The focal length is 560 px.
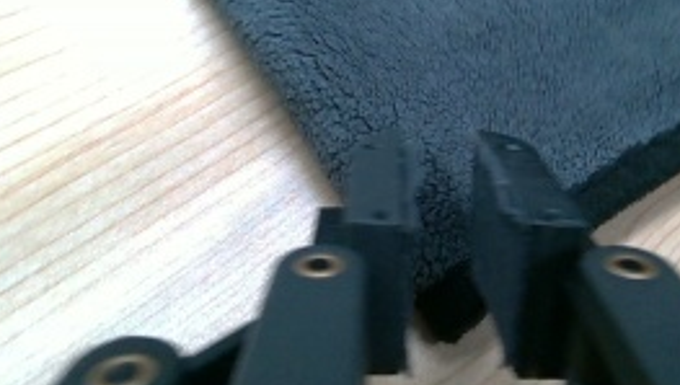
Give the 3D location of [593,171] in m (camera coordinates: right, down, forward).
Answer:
(0.053, -0.004, 0.112)

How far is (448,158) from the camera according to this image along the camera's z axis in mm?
112

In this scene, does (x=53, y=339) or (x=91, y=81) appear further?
(x=91, y=81)

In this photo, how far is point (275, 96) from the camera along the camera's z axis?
13.7 centimetres

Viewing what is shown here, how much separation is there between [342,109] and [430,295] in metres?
0.043

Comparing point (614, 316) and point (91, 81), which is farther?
point (91, 81)

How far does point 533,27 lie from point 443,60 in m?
0.030

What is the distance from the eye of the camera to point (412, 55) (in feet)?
0.423

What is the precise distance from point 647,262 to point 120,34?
0.433 ft

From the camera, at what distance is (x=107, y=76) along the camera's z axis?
14.0 cm

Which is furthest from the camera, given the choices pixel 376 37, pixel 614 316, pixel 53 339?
pixel 376 37

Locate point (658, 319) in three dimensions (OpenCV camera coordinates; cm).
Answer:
(3.5, 1.4, 5.9)

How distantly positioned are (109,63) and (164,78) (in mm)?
15

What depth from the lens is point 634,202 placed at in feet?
0.393

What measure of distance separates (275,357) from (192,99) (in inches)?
3.64

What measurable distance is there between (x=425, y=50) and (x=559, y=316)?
7.6 cm

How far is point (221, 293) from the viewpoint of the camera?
11.6cm

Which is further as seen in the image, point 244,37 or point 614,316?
point 244,37

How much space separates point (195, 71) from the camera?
0.141 meters

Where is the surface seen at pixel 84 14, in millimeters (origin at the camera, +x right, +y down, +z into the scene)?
(-66, -47, 149)

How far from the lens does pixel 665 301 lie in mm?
62

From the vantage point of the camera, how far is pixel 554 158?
0.373 ft

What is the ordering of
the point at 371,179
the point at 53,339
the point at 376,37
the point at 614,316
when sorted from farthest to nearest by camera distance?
the point at 376,37, the point at 53,339, the point at 371,179, the point at 614,316
